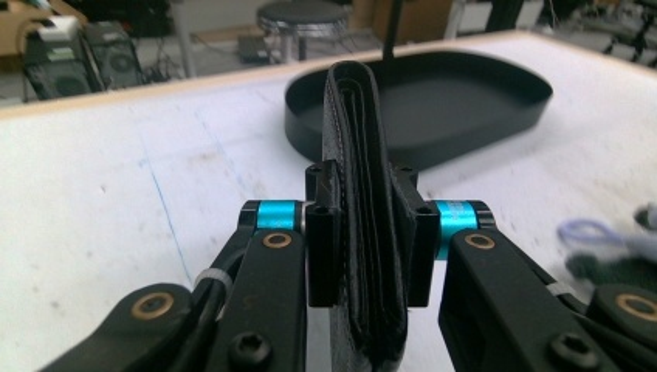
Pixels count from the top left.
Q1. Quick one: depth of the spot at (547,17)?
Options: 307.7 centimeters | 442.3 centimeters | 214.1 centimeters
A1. 307.7 centimeters

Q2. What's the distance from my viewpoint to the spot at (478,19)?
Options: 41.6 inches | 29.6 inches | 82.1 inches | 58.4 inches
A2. 82.1 inches

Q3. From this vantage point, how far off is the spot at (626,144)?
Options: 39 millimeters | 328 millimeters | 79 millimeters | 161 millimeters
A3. 328 millimeters

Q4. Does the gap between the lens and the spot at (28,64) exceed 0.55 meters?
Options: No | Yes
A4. Yes

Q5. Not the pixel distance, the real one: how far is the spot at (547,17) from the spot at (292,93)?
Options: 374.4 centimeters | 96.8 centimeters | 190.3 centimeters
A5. 374.4 centimeters

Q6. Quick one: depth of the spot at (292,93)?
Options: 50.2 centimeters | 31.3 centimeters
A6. 31.3 centimeters

